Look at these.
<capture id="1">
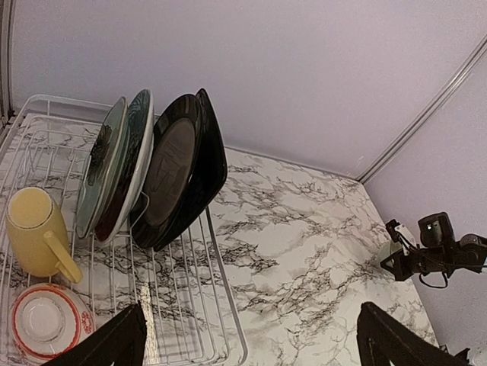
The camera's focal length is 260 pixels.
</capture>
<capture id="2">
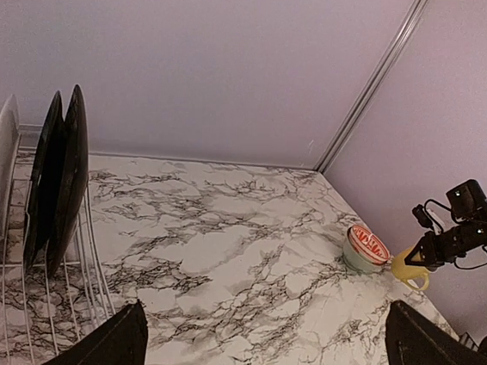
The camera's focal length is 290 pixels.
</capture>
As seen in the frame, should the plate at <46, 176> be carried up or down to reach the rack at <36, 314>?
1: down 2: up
1: down
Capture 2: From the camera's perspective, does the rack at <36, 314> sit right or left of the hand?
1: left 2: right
1: left
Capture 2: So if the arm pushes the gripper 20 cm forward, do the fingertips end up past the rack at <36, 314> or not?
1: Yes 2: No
1: Yes
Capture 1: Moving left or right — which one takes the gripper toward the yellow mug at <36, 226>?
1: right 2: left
2: left
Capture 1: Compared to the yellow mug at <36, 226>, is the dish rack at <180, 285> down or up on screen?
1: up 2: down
2: down
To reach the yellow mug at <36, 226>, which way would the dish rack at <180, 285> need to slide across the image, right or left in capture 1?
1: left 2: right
1: left
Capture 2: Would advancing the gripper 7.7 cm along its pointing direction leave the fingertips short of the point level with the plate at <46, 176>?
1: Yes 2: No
1: Yes
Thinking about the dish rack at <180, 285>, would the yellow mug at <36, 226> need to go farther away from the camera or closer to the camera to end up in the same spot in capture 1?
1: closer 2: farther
2: farther
